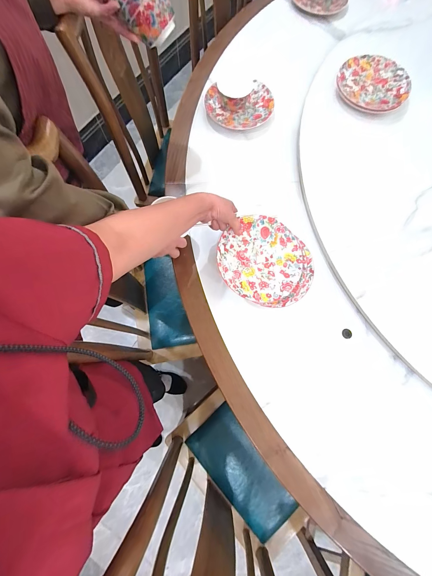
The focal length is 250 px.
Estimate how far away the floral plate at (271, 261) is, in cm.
58.9
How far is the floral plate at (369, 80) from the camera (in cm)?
74.3
